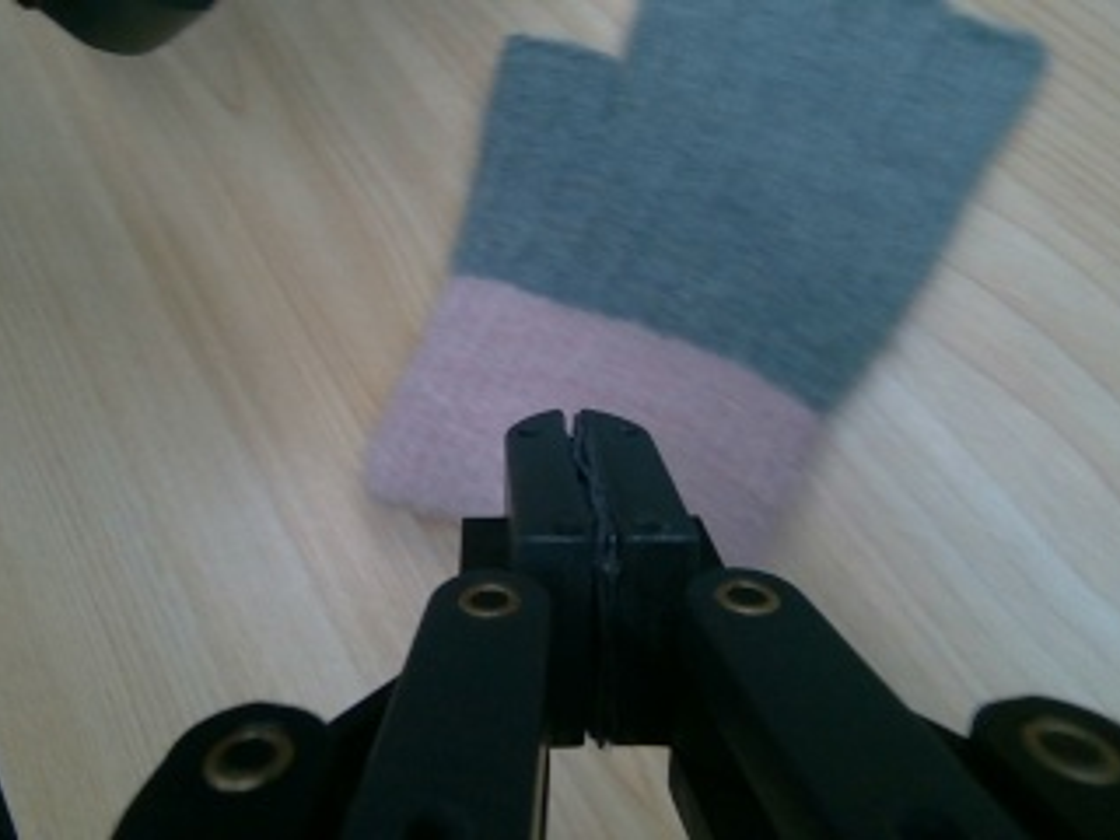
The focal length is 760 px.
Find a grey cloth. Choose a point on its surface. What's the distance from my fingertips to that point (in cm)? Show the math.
Where the fingertips would meet: at (566, 464), depth: about 11.2 cm
Grey cloth: at (726, 180), depth: about 16.7 cm
Forward = object depth - fingertip depth = 16.7 - 11.2 = 5.5 cm
Right of the fingertips: about 3.9 cm
Down from the fingertips: about -5.9 cm
Straight-line distance = sqrt(forward^2 + right^2 + down^2) = sqrt(5.5^2 + 3.9^2 + (-5.9)^2) = 9.0 cm
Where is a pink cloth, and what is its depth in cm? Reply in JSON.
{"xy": [519, 358], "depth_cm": 16.3}
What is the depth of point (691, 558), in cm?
7.1
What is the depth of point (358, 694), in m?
0.159
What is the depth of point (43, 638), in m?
0.175
